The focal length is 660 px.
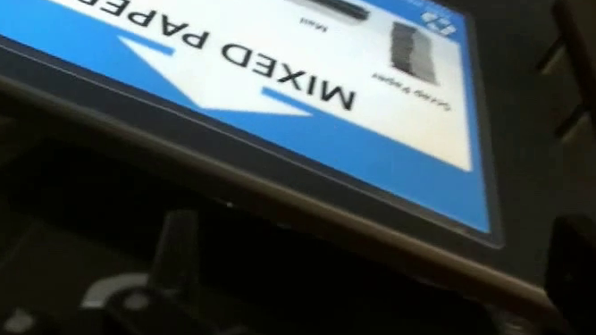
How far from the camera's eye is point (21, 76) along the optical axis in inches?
10.11

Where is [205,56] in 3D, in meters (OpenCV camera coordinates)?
(-0.044, -0.053, 0.308)

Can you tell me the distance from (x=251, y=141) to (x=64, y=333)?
17.5 cm

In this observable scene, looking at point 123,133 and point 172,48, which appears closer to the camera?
point 123,133

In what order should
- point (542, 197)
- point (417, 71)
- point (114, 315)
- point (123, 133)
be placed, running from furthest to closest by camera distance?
1. point (417, 71)
2. point (542, 197)
3. point (123, 133)
4. point (114, 315)

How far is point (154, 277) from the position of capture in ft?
0.41

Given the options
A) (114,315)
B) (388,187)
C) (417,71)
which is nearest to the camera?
(114,315)

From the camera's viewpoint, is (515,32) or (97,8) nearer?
(97,8)

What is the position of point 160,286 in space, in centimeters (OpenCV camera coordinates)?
(-2.6, 2.2, 12.2)

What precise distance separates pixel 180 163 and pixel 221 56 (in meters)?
0.07

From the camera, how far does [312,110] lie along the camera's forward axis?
310mm

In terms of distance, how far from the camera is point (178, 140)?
265 millimetres

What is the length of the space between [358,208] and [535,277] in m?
0.08

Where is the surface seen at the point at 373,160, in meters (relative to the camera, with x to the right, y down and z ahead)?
(0.034, -0.003, 0.303)

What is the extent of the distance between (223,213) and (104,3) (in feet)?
0.39

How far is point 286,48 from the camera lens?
34.0cm

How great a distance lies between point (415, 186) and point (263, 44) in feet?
0.35

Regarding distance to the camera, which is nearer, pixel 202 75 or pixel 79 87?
pixel 79 87

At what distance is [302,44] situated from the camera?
0.35m

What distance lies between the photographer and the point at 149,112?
269 millimetres

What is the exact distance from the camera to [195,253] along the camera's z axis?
4.92 inches

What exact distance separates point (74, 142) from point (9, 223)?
393mm

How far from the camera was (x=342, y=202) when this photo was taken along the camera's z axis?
0.907 feet
